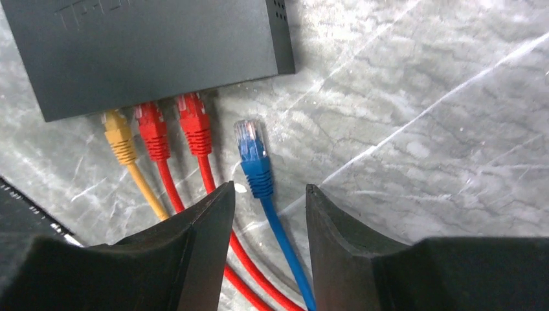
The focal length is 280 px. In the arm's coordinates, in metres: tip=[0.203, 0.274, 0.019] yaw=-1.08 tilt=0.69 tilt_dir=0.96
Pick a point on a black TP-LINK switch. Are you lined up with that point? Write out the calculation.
Black TP-LINK switch: at (117, 53)
Where the gripper would land if lowered vertically: (273, 185)
Offset right in the image: about -0.074 m
Offset up in the image: about 0.070 m
Image right, in the arm's axes = (cos(yaw), sin(yaw)) = (cos(-1.08), sin(-1.08)) = (0.471, -0.882)
Image up, in the arm's axes = (-sin(yaw), cos(yaw)) = (0.882, 0.471)
Move = offset right * image right + offset up * image up = -0.074 * (0.471, -0.882) + 0.070 * (0.882, 0.471) = (0.027, 0.098) m
New position = tip + move = (0.203, 0.274) + (0.027, 0.098) = (0.230, 0.372) m
Length of the move = sqrt(0.027^2 + 0.098^2) = 0.102 m
Lined up (within 0.02 m)? 0.102 >= 0.02, so no
